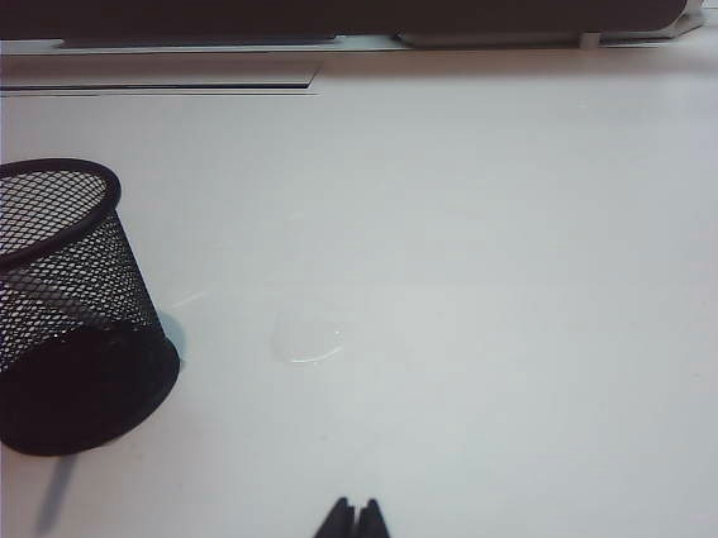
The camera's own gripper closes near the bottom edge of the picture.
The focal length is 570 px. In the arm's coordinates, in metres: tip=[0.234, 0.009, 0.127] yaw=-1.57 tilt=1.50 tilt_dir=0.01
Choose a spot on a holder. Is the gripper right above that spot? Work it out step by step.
Holder: pixel (70, 314)
Where the gripper would land: below the image
Gap right in the image ≈ -0.133 m
Gap up in the image ≈ 0.126 m
Image right, in the arm's axes = (cos(yaw), sin(yaw)) = (cos(-1.57), sin(-1.57)) = (0.001, -1.000)
Image up, in the arm's axes = (-sin(yaw), cos(yaw)) = (1.000, 0.001)
Move = gap right * image right + gap up * image up = -0.133 * (0.001, -1.000) + 0.126 * (1.000, 0.001) = (0.126, 0.133) m
Goal = tip + move = (0.234, 0.009) + (0.126, 0.133) = (0.360, 0.142) m
Distance to move = sqrt(0.126^2 + 0.133^2) = 0.183 m
Lined up (within 0.02 m)? 0.183 >= 0.02, so no
